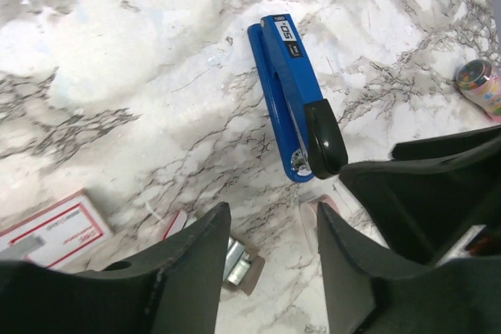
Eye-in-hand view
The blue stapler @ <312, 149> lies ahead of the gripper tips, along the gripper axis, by 9 cm.
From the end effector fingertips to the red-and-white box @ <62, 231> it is 15 cm.
